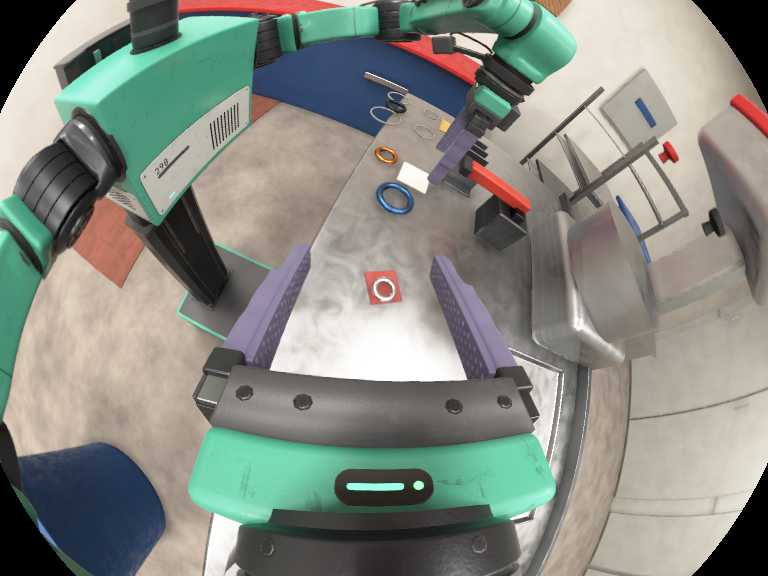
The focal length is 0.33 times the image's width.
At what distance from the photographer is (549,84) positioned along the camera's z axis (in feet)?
5.300

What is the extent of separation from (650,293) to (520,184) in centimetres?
70.1

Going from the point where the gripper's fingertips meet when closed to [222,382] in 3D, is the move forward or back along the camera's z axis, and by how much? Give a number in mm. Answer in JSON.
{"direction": "back", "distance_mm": 106}

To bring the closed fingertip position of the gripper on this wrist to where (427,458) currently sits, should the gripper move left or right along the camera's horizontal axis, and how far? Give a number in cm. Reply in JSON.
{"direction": "right", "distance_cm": 1.7}

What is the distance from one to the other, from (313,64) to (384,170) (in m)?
1.779

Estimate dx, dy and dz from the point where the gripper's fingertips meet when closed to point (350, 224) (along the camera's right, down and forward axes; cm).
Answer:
(-6.6, -12.3, 38.1)

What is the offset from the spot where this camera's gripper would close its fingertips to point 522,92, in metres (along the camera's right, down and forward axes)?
(0.157, -0.193, 0.021)

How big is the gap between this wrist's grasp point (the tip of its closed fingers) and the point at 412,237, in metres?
0.450

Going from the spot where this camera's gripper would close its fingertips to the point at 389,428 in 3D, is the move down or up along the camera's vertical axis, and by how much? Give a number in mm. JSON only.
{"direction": "down", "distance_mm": 49}

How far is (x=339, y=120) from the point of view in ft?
6.315

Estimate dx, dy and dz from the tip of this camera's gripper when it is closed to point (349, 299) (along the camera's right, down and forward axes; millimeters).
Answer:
(-59, 40, 323)

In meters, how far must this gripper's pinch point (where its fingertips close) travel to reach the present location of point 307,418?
0.126

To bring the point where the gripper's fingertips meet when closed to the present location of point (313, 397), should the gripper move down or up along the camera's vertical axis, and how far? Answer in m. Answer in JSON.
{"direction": "down", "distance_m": 0.044}

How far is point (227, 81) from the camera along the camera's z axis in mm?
219

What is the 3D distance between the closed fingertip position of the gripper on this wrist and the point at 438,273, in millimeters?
45

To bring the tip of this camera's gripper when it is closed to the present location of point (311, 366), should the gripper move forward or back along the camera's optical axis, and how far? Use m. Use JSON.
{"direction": "forward", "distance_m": 0.255}

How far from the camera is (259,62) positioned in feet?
0.883

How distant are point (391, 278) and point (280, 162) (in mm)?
1586

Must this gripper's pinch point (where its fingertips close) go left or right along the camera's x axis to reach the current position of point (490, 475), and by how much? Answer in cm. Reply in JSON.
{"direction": "right", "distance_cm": 3.1}

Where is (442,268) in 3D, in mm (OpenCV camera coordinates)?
(35, -12, 150)
